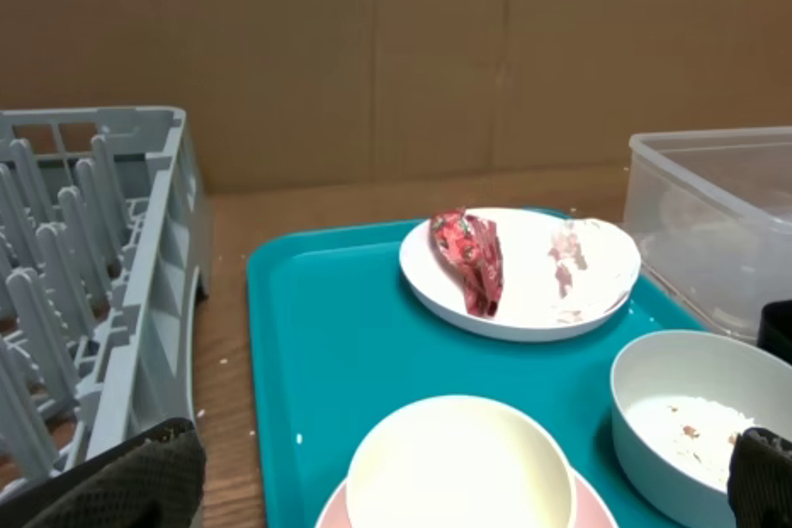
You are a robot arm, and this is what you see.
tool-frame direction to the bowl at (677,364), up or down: down
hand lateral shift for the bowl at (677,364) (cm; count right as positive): 12.8
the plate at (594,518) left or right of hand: right
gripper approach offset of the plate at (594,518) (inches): 3.3
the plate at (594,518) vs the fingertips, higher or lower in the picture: lower
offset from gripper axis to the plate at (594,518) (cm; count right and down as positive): 5.2, 12.5
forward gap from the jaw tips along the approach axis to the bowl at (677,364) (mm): 203
